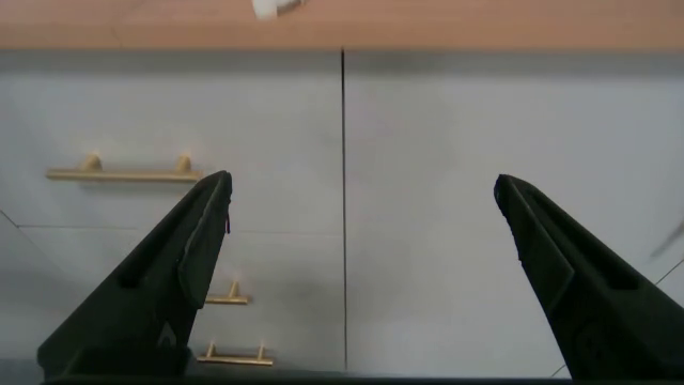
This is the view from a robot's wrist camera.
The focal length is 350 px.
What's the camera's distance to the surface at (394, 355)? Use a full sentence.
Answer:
The surface at (394, 355) appears at a camera distance of 620 millimeters.
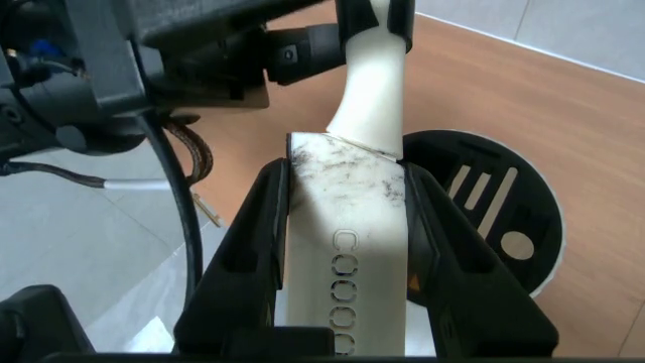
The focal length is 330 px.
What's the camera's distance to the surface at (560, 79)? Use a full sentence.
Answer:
The surface at (560, 79) appears at a camera distance of 559 millimeters.
